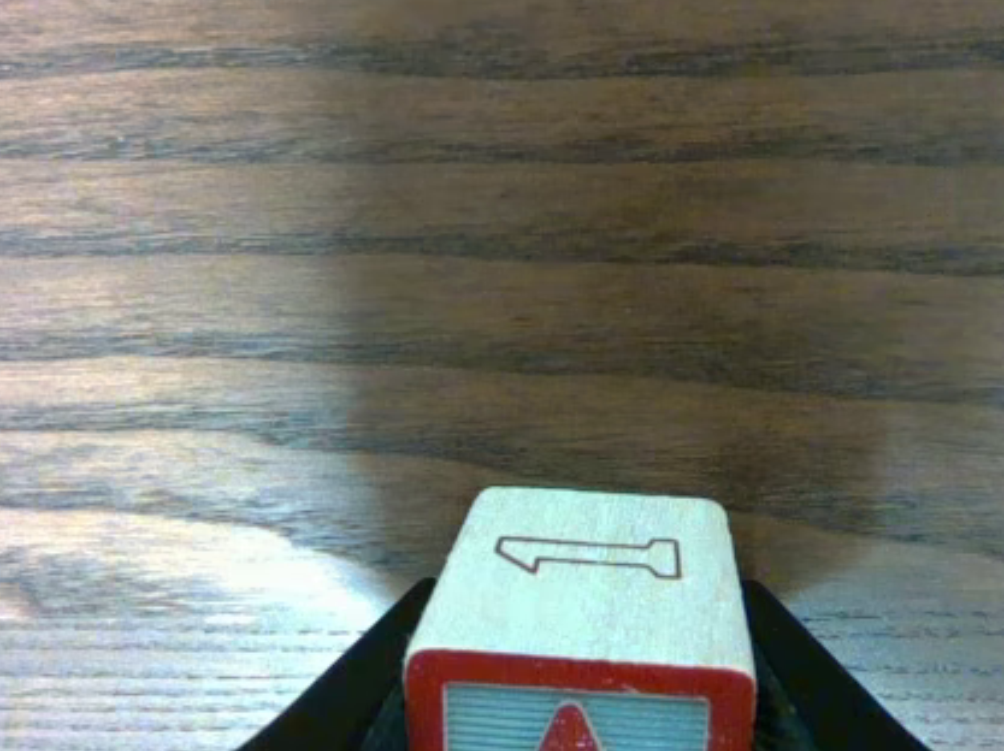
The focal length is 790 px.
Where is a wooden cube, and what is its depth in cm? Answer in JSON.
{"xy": [581, 655], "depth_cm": 6.7}
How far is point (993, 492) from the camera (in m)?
0.090
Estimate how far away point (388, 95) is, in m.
0.083
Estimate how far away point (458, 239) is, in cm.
8.7
